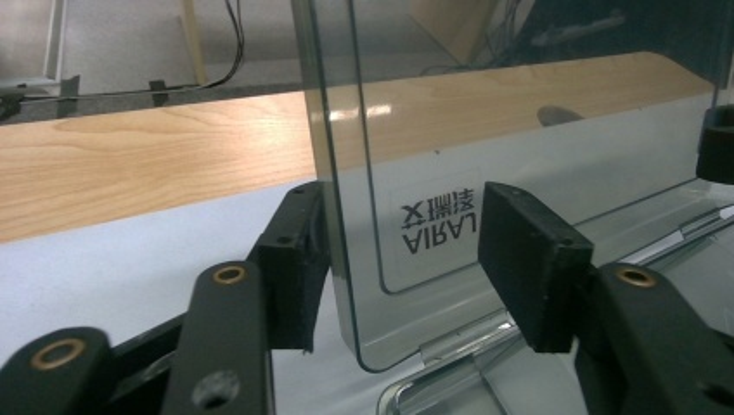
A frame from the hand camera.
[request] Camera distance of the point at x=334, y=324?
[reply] 142 mm
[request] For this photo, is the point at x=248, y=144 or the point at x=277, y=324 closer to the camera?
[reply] the point at x=277, y=324
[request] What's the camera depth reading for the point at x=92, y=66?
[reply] 1314 mm
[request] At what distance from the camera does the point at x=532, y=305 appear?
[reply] 80 mm
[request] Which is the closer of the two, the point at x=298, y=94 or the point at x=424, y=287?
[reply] the point at x=424, y=287
